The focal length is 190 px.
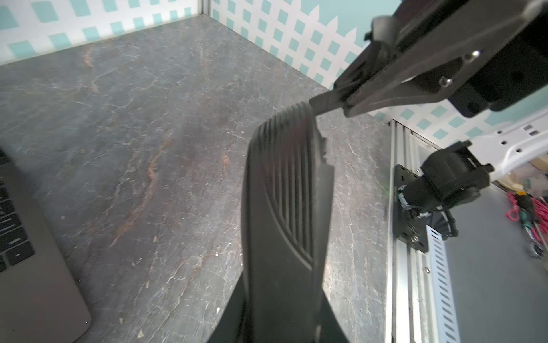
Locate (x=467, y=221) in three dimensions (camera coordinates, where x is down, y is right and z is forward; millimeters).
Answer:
(124, 458, 460)

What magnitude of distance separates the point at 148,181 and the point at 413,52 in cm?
32.3

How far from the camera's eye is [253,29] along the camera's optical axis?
2.131ft

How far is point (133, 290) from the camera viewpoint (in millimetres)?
209

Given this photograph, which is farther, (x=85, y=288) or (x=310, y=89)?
(x=310, y=89)

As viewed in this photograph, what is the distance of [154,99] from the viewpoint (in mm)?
367

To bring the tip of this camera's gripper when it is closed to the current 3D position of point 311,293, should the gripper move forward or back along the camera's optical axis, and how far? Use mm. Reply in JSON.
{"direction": "back", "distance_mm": 39}

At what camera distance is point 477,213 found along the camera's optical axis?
492 millimetres

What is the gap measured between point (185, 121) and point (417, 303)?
1.618ft

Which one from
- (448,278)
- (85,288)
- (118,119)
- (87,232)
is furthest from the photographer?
(448,278)

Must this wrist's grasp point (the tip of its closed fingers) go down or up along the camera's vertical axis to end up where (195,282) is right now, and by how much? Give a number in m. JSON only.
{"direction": "down", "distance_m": 0.080}

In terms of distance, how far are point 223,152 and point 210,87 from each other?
181 mm

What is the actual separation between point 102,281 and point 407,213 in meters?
0.494

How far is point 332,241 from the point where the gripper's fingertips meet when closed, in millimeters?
251

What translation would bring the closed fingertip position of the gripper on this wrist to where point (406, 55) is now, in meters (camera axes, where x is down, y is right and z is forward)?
(-0.105, 0.068, 0.006)

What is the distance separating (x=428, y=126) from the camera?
0.612 metres

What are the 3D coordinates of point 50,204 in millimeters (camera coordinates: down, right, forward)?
(43, -269, 227)

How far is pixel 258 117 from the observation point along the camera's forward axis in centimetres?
43.1

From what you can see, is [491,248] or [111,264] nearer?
[111,264]

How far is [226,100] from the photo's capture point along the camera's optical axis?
0.431m

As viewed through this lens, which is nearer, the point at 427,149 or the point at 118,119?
the point at 118,119

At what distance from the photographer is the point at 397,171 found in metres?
0.465

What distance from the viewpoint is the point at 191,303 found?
0.218 meters

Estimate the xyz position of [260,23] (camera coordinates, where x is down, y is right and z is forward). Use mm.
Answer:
(-441, -53, 629)

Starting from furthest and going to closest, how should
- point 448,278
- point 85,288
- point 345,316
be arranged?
point 448,278
point 345,316
point 85,288

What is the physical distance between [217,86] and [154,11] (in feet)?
1.028

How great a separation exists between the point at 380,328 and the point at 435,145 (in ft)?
1.955
